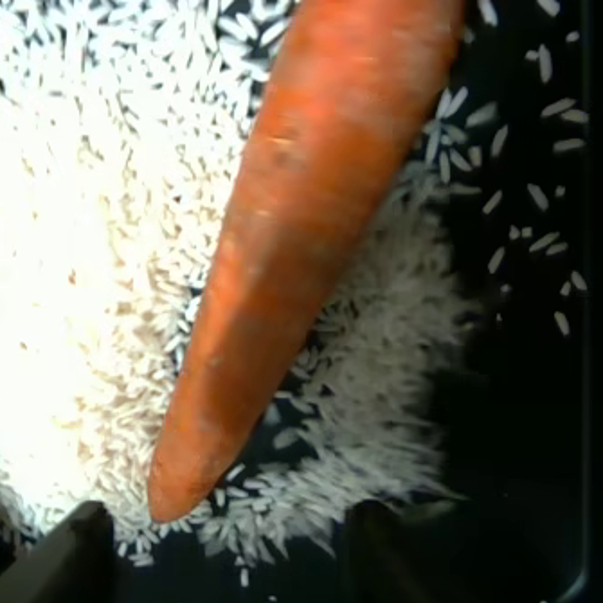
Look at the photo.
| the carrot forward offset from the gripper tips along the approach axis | 30 millimetres |
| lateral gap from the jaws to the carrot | right 22 millimetres |
